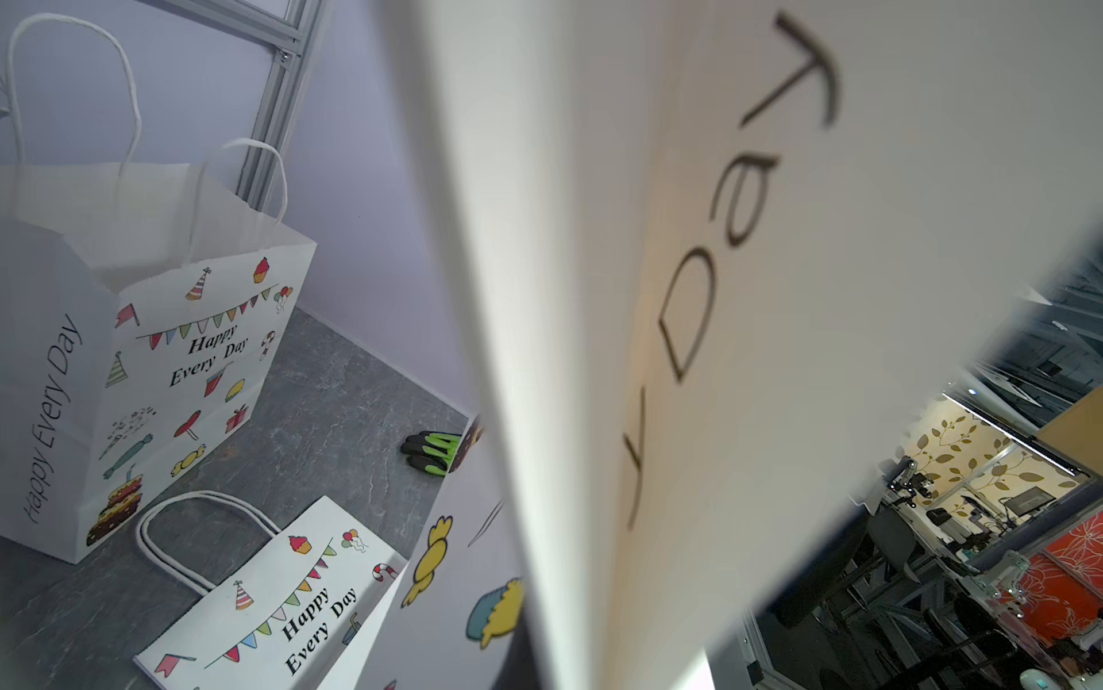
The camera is 20 in above the floor.
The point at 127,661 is 0 in above the floor.
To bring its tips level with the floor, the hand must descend 17 in.
